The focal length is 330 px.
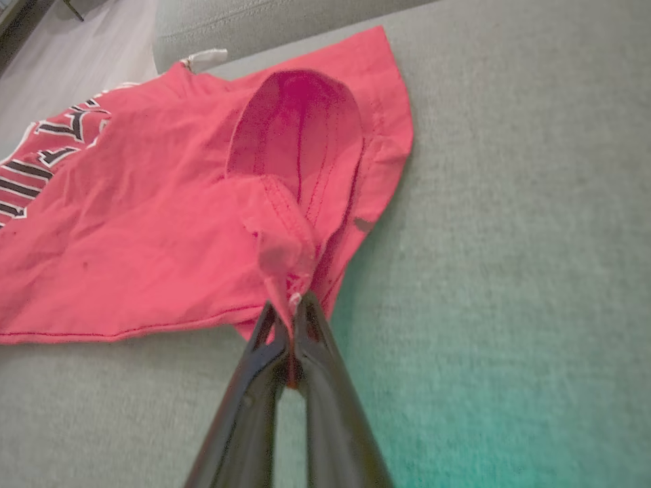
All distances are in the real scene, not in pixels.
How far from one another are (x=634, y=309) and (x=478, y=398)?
0.055 m

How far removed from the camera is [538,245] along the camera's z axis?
0.128 m

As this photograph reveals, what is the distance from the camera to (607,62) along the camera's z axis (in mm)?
156

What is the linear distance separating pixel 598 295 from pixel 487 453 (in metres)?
0.061

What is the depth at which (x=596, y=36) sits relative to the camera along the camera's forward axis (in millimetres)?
165

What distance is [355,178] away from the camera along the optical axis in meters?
0.145

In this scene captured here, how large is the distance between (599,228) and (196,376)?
164 millimetres

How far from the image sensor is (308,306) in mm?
96

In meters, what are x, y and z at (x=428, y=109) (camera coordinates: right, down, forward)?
(0.050, -0.066, 0.171)

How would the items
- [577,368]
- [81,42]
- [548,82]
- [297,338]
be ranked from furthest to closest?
[81,42], [548,82], [577,368], [297,338]

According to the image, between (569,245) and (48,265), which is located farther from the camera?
(48,265)

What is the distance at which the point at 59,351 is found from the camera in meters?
0.168

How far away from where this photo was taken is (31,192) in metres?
0.208

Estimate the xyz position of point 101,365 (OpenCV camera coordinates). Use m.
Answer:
(-0.113, 0.062, 0.157)

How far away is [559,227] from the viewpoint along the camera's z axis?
0.129 metres

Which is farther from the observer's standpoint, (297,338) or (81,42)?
(81,42)

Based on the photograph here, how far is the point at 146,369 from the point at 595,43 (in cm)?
25.7

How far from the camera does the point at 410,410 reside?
0.116 meters

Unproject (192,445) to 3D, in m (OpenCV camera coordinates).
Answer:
(-0.053, 0.081, 0.129)

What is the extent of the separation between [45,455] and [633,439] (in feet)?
0.765

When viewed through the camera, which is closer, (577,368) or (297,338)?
(297,338)

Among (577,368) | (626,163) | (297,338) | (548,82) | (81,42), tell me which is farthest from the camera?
(81,42)

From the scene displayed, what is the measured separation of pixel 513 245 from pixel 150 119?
0.654 ft
